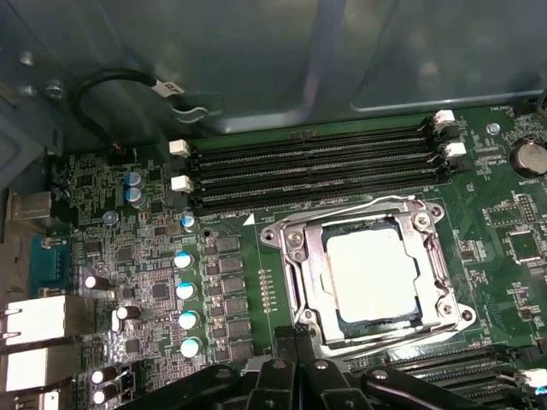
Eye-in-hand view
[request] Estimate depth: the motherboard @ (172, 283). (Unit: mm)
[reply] It's about 171 millimetres away.
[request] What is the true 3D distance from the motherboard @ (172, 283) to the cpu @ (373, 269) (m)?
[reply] It comes to 0.101 metres.
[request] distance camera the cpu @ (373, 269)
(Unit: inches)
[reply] 6.7 inches or so.
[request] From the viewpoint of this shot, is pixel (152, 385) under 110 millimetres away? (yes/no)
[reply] No.
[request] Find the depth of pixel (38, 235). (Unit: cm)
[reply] Around 16.6 centimetres.
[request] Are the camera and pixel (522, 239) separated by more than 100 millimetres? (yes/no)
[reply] Yes.
